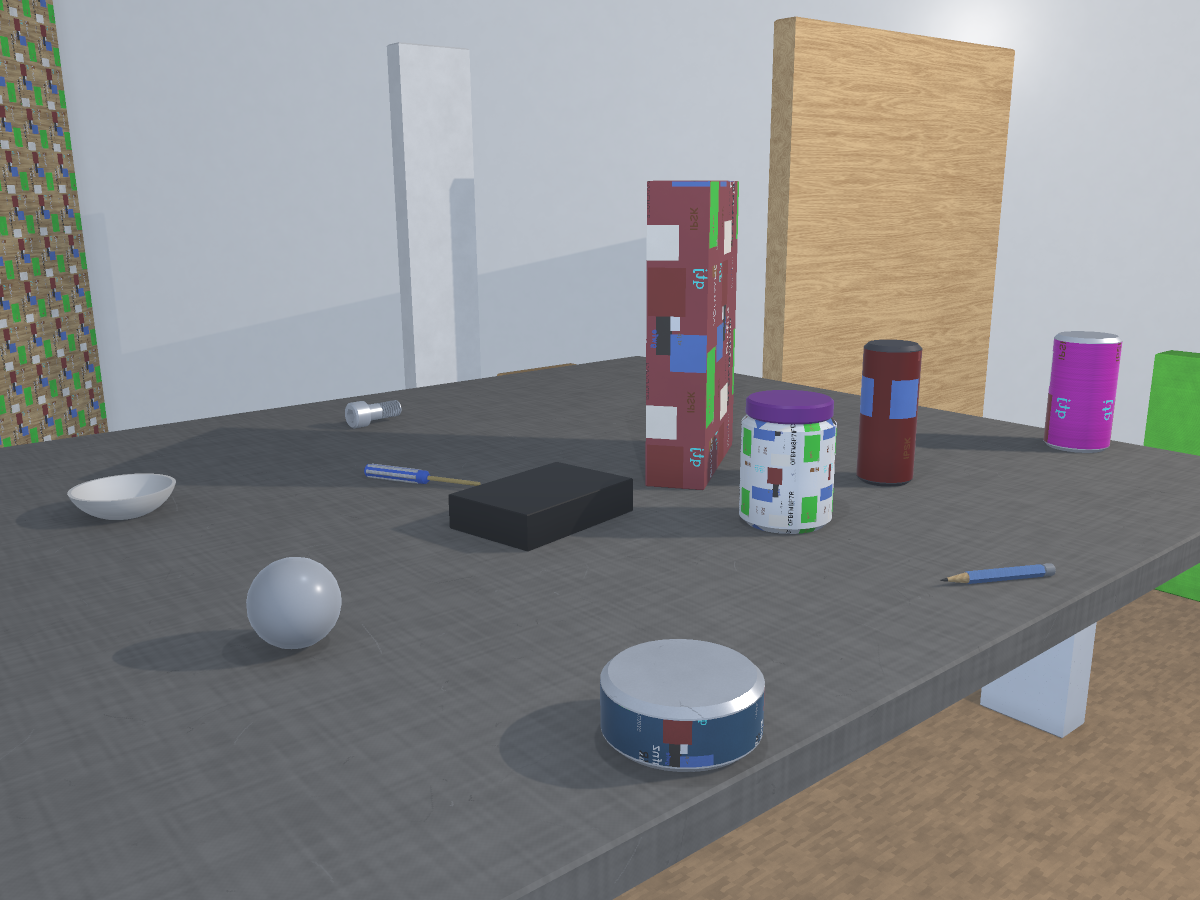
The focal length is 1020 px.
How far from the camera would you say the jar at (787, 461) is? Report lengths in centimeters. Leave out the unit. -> 82.3
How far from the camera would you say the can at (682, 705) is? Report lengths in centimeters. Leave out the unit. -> 49.5
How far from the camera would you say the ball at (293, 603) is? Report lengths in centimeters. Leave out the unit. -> 61.0
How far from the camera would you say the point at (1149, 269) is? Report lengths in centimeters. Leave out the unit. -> 397.6
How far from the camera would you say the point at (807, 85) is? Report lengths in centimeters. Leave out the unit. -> 202.1
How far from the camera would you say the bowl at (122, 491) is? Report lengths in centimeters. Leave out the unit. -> 93.5
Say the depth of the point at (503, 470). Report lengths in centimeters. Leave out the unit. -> 103.8
